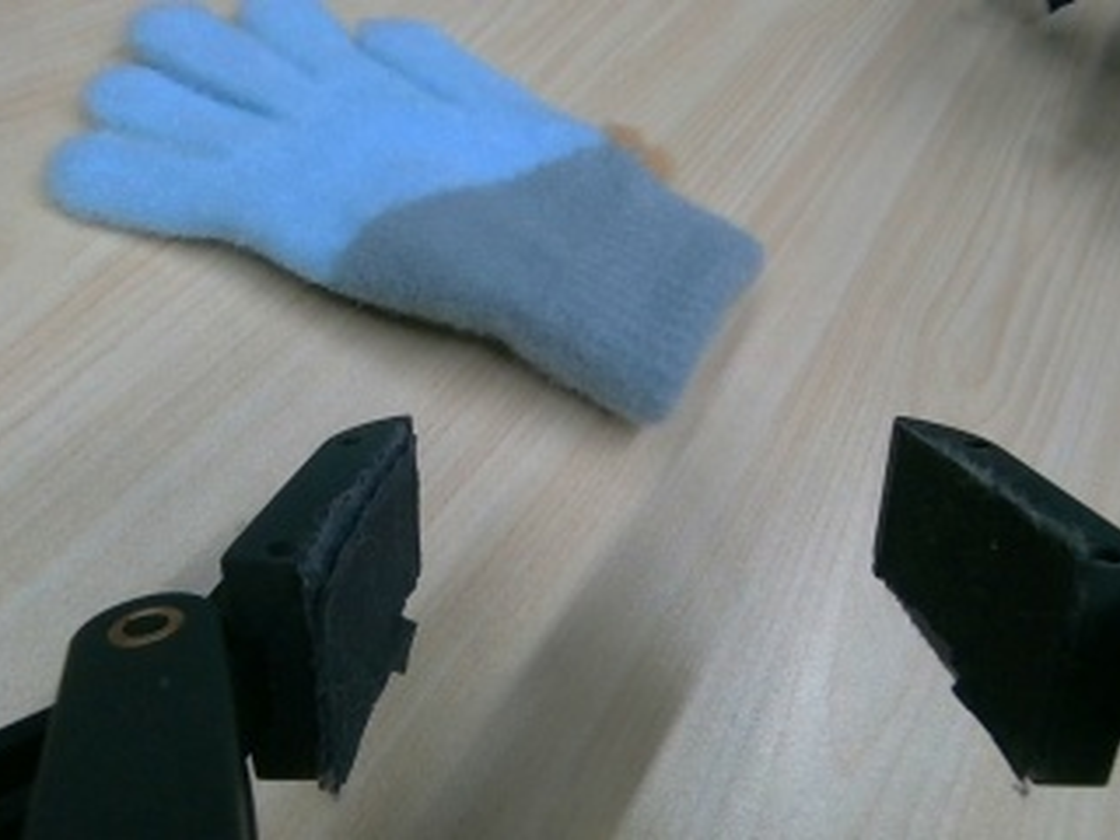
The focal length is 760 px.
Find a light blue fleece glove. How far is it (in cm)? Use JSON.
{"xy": [302, 141], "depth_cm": 14.9}
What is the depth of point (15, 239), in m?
0.134
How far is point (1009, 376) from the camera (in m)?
0.182
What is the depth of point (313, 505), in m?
0.074
